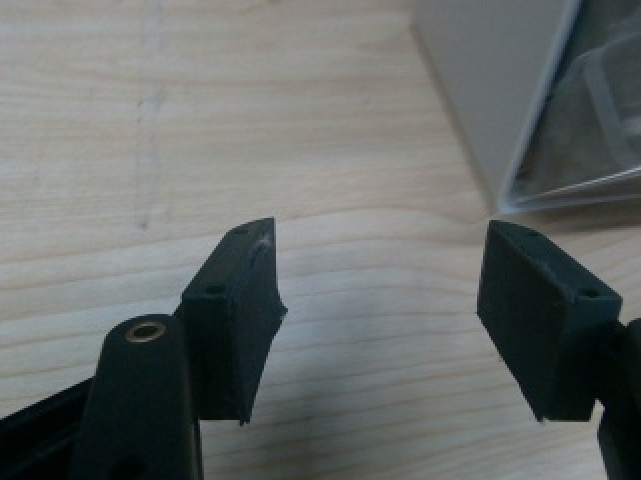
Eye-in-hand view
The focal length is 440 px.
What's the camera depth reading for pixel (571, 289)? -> About 0.07 m from the camera.
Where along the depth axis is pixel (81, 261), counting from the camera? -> About 0.15 m.
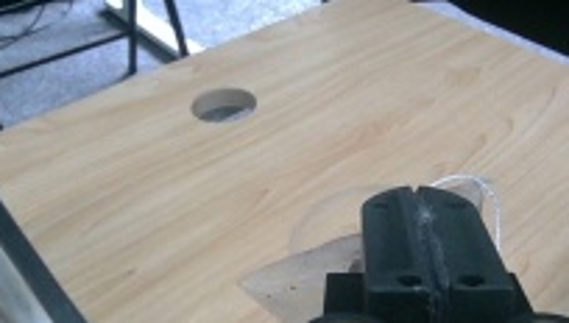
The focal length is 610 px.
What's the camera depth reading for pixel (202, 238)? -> About 0.37 m from the camera.
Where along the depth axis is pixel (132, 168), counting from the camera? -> About 0.43 m.
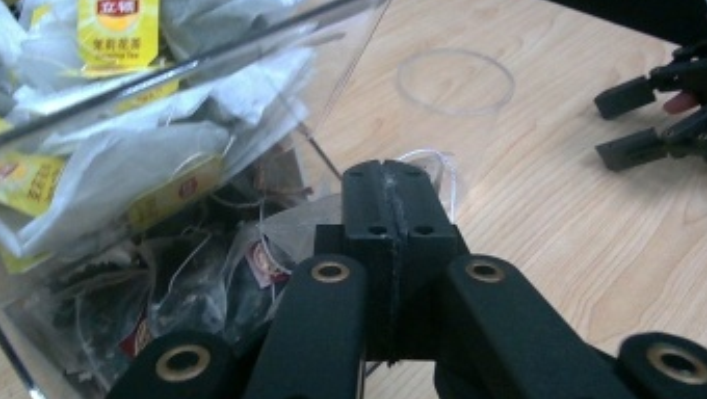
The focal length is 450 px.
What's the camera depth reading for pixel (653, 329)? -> About 0.26 m from the camera.
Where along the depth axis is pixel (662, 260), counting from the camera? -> About 0.29 m.
